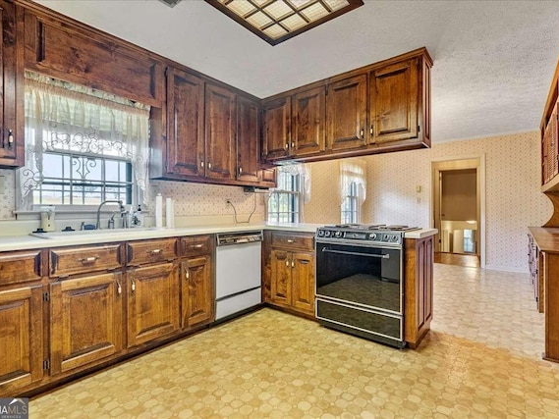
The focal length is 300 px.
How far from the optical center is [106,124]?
2.44m

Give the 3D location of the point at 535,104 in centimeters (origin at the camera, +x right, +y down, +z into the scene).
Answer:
(316, -129, 365)

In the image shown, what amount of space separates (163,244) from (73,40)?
5.15 feet

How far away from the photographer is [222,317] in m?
2.78

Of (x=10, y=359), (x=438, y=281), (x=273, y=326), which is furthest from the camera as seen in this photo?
(x=438, y=281)

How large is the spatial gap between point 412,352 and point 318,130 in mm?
2159

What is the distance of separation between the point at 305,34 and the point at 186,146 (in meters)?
1.41

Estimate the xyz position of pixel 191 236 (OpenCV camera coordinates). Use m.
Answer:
(-0.75, 0.23, 2.52)

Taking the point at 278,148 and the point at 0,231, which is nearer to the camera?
the point at 0,231

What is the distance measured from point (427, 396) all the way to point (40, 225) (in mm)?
2833

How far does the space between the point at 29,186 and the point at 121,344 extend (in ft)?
4.23

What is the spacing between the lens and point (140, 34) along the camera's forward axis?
7.22ft

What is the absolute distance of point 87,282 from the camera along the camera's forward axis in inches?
75.4

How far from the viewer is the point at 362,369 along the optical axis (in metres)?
2.04

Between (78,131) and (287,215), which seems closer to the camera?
(78,131)

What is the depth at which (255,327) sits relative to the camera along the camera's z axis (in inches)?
108

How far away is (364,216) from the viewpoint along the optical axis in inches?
267

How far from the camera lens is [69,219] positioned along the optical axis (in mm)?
2355

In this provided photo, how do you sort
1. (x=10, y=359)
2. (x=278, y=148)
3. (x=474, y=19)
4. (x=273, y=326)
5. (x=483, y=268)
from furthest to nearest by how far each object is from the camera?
(x=483, y=268) → (x=278, y=148) → (x=273, y=326) → (x=474, y=19) → (x=10, y=359)

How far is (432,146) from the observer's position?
5.76m

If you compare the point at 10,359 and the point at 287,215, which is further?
the point at 287,215

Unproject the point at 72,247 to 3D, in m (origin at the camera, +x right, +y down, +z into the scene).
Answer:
(-1.29, 0.24, 1.85)

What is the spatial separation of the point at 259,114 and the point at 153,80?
1.31 meters
